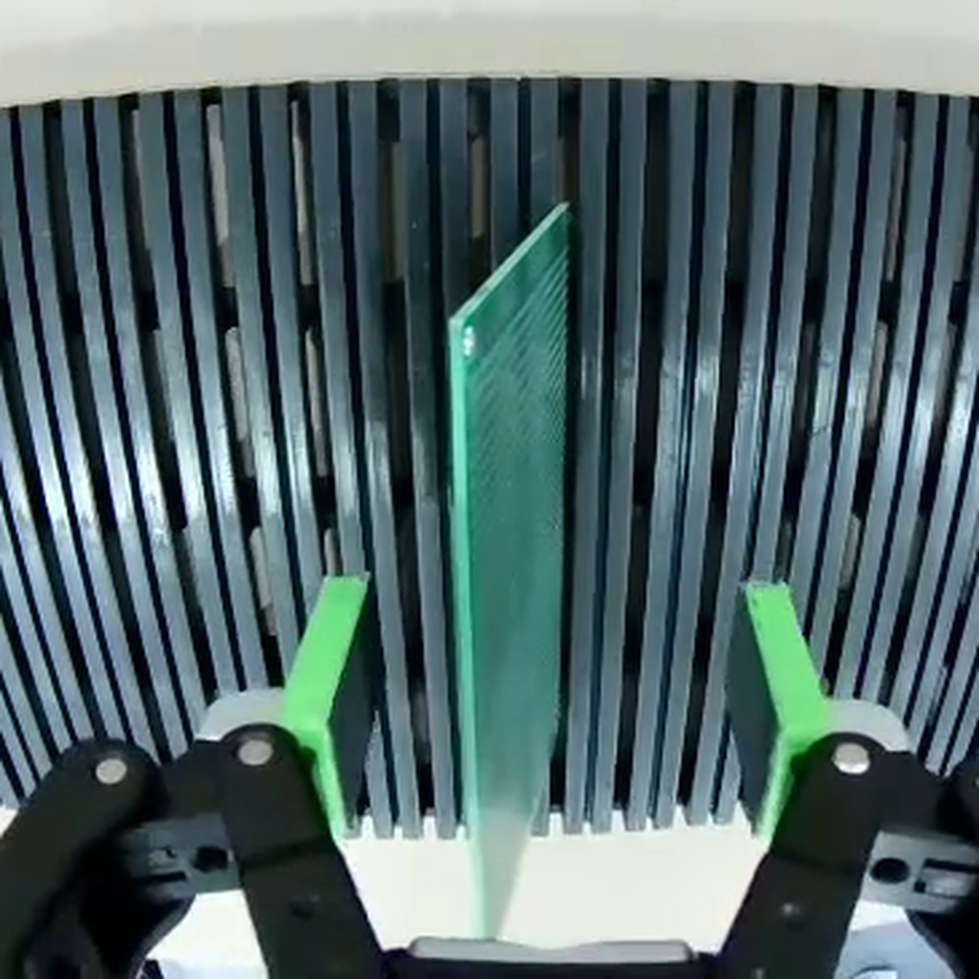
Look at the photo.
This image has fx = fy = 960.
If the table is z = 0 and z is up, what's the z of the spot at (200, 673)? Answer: 0.020 m
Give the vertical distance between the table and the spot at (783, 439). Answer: 0.020 m
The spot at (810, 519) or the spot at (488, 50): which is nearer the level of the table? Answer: the spot at (488, 50)
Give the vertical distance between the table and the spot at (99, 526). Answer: 0.020 m
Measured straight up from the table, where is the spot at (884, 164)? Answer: 0.021 m
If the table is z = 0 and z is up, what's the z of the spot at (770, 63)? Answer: 0.000 m
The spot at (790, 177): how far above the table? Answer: 0.020 m
